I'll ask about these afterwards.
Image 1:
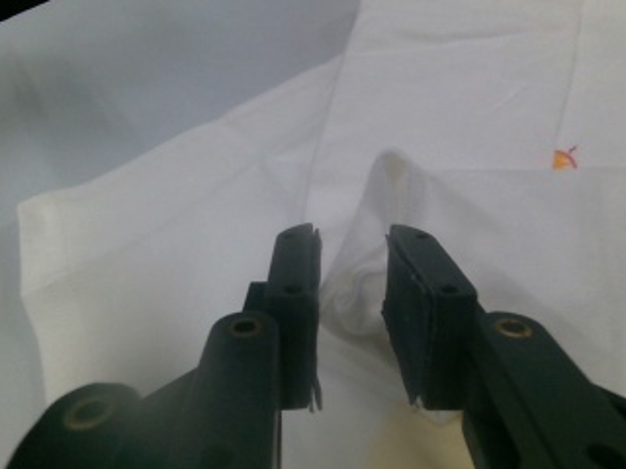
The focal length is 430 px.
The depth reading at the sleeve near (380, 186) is 161 millimeters.
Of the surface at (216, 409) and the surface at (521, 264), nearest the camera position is the surface at (216, 409).
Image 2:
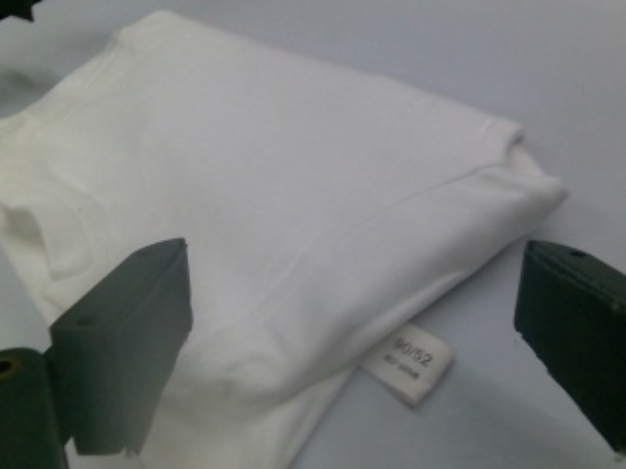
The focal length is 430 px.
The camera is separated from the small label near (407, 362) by 133 millimeters.
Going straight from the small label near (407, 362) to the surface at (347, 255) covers 45 millimeters.
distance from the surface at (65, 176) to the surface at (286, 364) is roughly 177 millimeters
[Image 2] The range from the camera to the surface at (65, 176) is 235 millimeters.
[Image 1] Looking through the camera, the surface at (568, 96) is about 176 millimeters away.
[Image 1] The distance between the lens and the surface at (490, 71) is 192 millimeters.
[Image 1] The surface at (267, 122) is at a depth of 202 millimeters.
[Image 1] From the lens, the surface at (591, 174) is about 153 millimeters away.
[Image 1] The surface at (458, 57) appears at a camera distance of 200 millimeters.
